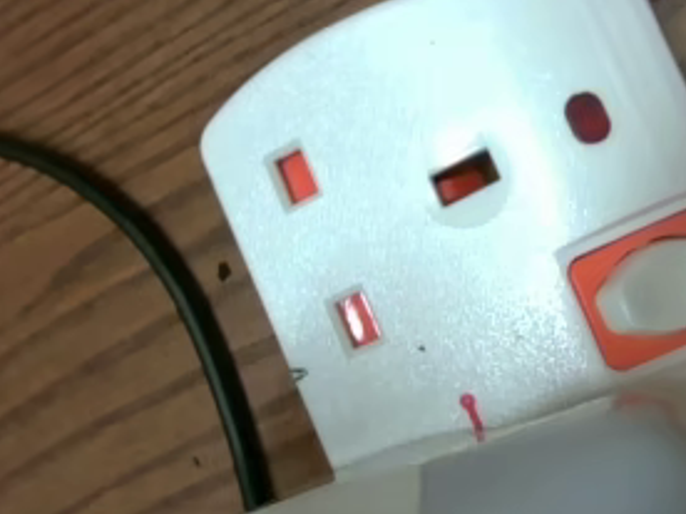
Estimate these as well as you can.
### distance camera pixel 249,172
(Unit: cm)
11.9 cm

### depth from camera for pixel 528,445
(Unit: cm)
8.0 cm

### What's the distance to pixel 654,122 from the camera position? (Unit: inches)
4.0 in

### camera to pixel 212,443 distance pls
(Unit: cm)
15.4 cm

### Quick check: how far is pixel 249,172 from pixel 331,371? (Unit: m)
0.031 m

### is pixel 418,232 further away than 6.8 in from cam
no

